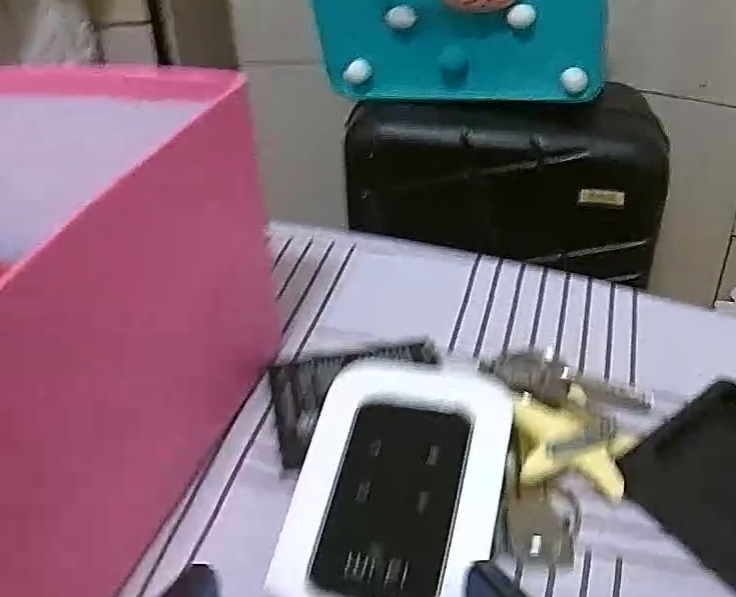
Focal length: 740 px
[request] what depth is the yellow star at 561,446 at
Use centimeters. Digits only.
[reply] 23.1
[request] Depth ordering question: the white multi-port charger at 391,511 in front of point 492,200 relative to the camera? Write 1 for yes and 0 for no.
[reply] 1
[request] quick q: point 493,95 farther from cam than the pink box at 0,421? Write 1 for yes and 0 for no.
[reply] 1
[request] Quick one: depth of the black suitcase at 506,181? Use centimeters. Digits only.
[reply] 78.1
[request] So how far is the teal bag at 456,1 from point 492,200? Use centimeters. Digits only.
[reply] 21.7
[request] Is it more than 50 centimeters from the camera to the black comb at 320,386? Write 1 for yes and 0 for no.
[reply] 0
